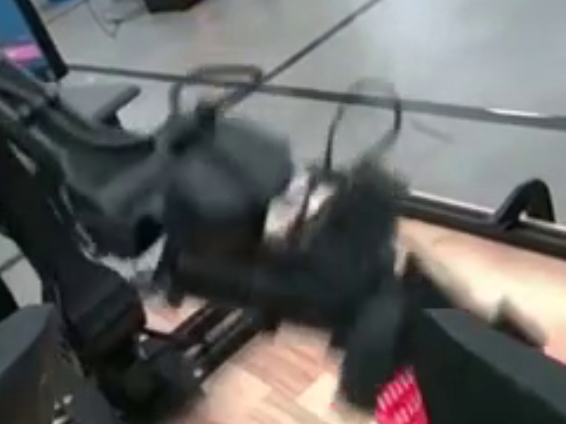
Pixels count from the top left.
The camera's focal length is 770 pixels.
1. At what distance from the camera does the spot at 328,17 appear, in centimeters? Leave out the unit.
434.8
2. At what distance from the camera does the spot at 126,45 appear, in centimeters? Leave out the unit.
521.7
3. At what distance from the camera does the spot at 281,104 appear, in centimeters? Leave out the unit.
355.5
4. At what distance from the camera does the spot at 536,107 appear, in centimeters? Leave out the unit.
286.5
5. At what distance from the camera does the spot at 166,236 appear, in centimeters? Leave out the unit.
44.7
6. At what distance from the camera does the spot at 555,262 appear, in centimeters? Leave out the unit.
77.7
